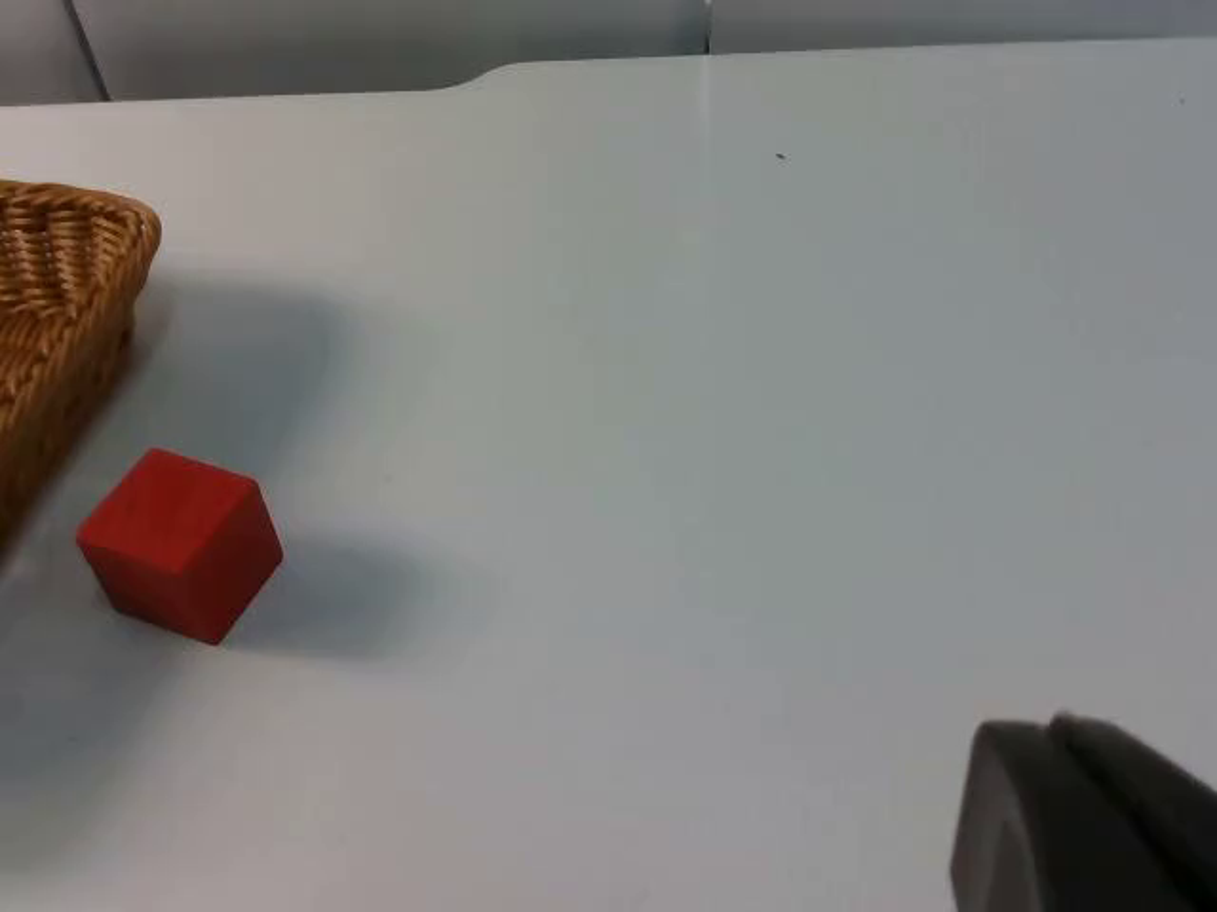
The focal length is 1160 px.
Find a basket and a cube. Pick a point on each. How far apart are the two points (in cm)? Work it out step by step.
Basket: pixel (78, 247), depth ~ 57.6 cm
Cube: pixel (179, 546), depth ~ 42.8 cm
Gap in the image plane ~ 17.4 cm
Depth gap = 57.6 - 42.8 = 14.8 cm
Distance = sqrt(gap in the image plane**2 + depth gap**2) = sqrt(17.4**2 + 14.8**2) = 22.8 cm
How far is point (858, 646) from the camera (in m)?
0.451
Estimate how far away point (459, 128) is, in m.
0.713
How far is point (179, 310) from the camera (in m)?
0.603
